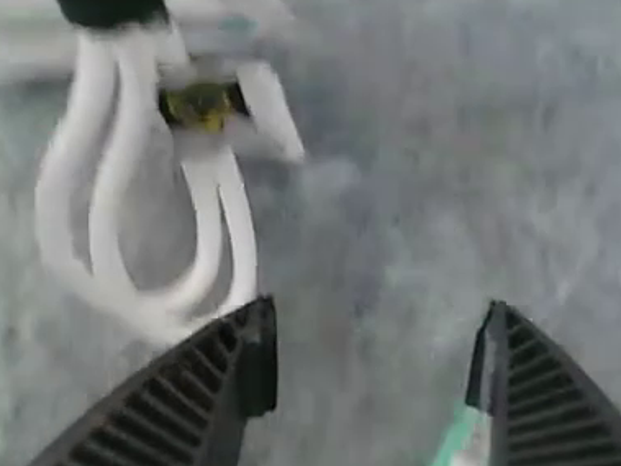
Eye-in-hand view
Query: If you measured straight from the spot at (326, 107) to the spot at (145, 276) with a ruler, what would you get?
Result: 0.082 m
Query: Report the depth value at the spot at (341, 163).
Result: 0.243 m
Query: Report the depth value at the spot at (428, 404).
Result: 0.212 m
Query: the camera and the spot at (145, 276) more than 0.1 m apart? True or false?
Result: true
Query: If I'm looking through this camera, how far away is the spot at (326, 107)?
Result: 0.251 m
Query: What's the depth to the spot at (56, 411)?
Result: 0.223 m
